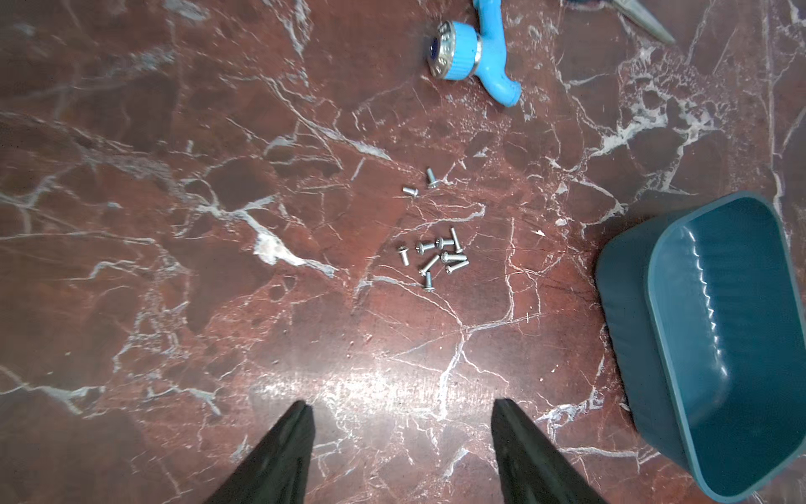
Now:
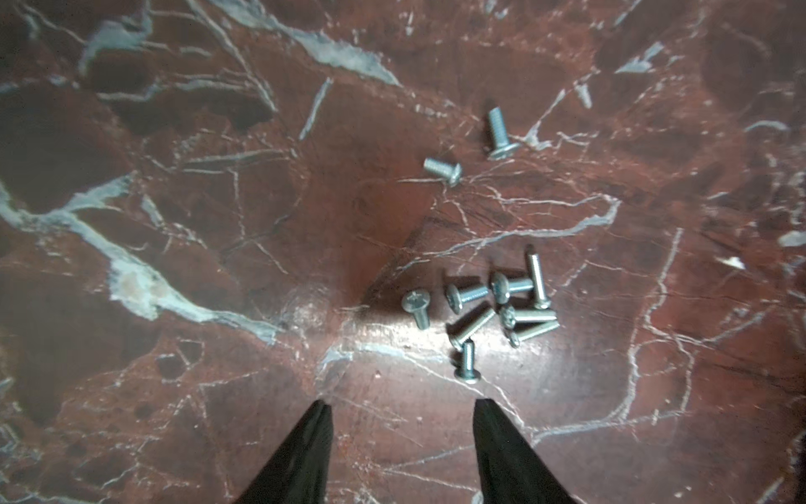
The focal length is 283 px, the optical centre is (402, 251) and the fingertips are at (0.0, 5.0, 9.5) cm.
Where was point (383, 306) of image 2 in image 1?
[386, 255]
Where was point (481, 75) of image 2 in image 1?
[422, 157]
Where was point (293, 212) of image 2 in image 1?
[346, 211]
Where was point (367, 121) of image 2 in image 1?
[379, 173]
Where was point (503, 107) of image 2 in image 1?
[432, 168]
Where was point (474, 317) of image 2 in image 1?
[430, 259]
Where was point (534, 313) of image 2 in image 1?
[456, 255]
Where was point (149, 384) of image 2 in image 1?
[263, 303]
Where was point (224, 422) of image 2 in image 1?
[301, 327]
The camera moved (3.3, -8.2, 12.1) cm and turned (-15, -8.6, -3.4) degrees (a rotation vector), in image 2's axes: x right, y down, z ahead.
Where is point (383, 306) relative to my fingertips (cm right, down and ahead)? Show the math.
Same point in image 1: (386, 255)
Lens distortion: small
Without the rotation = (386, 255) rotated by (15, 8.6, 3.4) degrees = (431, 180)
Disparity in y = 180 - 306 = -126 px
Pixels from centre = 180 - 251 = -71 px
Depth = (focal length · move down - pixels from centre · move ahead) / disparity = (283 · (-8.2) - (-71) · 12.1) / (-126) = (-2320.6 - (-859.1)) / (-126) = -1461.5 / (-126) = 11.6 cm
Right of the camera ≈ -0.8 cm
Down from the camera ≈ 2.1 cm
Offset = (right, down, depth) - fingertips = (-0.8, 2.1, 11.6) - (0.0, 5.0, 9.5) = (-0.8, -2.9, 2.1) cm
Between the fingers? no
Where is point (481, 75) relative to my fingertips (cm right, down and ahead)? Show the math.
Same point in image 1: (422, 157)
Lens distortion: small, but non-square pixels can throw off triangulation
Depth by eye ≈ 9.9 cm
Right of the camera ≈ 2.8 cm
Down from the camera ≈ -5.8 cm
Offset = (right, down, depth) - fingertips = (2.8, -5.8, 9.9) - (0.0, 5.0, 9.5) = (2.8, -10.8, 0.4) cm
Between the fingers? no
